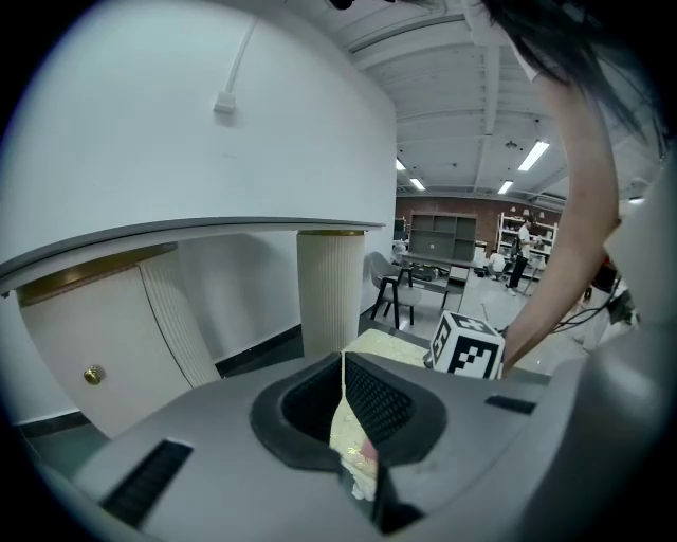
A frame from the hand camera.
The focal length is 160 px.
What's nearer the camera in this picture, the spot at pixel <281, 268> or the spot at pixel <455, 143>?

The spot at pixel <281, 268>

From the spot at pixel <359, 170>, how far is the spot at pixel <461, 158>?

About 3.32 m

Which lies at a shorter distance from the camera: the spot at pixel <287, 340> or the spot at pixel <261, 184>?

The spot at pixel <261, 184>

Say how far the spot at pixel <261, 184> is from the spot at pixel <455, 143>.

About 3.62 m

From the camera, how far is the spot at pixel <359, 170>?

About 1.25 m

